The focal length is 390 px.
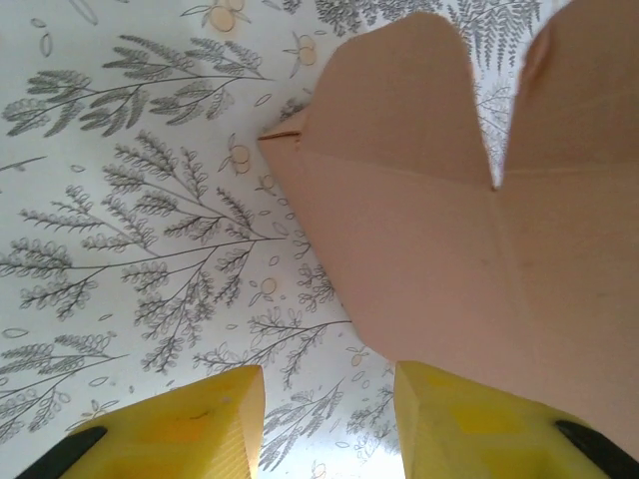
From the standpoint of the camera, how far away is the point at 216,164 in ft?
0.595

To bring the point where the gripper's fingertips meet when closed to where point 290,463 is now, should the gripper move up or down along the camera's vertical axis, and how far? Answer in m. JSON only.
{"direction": "down", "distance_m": 0.100}

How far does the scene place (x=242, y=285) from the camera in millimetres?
198

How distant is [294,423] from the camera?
23.1 cm

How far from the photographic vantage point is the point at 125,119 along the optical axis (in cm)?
15.5

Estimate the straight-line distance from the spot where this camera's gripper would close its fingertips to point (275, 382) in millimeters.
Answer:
135

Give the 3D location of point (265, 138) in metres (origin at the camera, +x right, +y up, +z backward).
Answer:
(-0.028, 0.049, -0.188)

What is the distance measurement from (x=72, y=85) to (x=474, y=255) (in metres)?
0.154

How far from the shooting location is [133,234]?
0.533ft

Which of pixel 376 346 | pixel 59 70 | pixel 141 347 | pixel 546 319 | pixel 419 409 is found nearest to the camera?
pixel 419 409

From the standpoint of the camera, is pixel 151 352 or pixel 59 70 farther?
pixel 151 352

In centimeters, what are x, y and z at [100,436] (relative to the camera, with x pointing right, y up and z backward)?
(-3.6, -3.2, -6.2)

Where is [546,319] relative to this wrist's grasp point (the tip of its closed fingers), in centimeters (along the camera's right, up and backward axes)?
(6.2, 1.2, -1.6)

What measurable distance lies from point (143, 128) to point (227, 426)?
0.136 meters

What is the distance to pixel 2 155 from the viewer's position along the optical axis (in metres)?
0.133

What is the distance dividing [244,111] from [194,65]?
1.15 inches

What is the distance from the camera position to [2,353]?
0.140 metres

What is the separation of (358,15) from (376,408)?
0.843 feet

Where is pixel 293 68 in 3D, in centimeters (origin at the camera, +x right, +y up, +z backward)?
(-1.5, 8.9, -20.0)

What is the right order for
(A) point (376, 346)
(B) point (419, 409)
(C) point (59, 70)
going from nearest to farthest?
(B) point (419, 409) < (C) point (59, 70) < (A) point (376, 346)

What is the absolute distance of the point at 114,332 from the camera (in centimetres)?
16.3

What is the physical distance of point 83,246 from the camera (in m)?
0.152

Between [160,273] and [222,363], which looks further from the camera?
[222,363]

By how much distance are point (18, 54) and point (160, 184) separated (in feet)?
0.206

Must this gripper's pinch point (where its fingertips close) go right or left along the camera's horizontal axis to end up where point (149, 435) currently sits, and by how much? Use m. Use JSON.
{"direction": "left", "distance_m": 0.032}

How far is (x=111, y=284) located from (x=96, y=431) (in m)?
0.110

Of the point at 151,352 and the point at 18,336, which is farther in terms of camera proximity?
the point at 151,352
